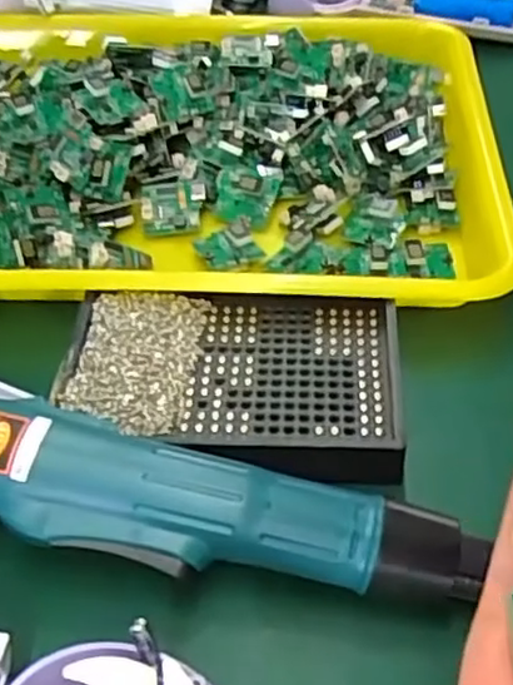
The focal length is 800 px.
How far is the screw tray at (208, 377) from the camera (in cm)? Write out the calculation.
Edges: (54, 379), (401, 393)
True size ~ 14.4 cm
Size in the image = sqrt((401 - 54)**2 + (393 - 379)**2) = 347 px
Distance from the camera = focal length * true size / size in the image = 800 * 14.4 / 347 = 33.2 cm
